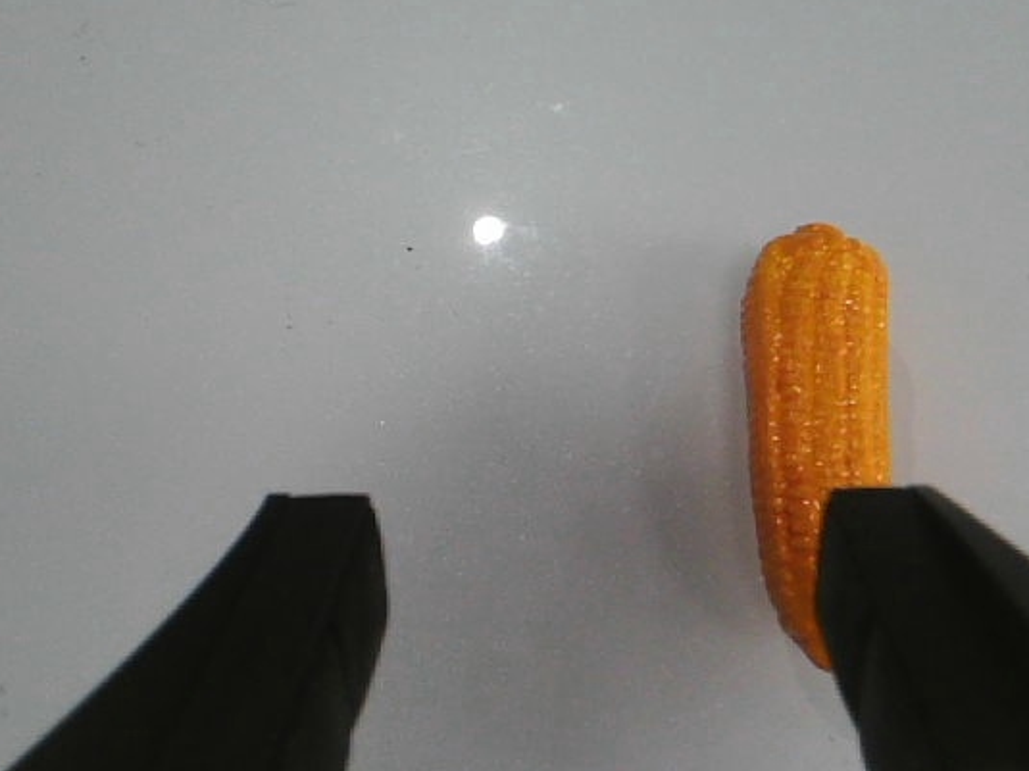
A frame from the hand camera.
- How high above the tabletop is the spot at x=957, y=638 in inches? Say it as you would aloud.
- Nine inches
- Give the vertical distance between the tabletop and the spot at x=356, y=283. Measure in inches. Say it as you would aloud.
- Zero inches
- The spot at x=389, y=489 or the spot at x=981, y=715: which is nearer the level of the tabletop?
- The spot at x=389, y=489
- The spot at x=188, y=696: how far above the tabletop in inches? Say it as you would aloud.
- Nine inches
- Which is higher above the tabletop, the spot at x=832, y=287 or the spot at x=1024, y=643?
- The spot at x=1024, y=643
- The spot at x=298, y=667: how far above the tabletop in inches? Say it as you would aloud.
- Nine inches
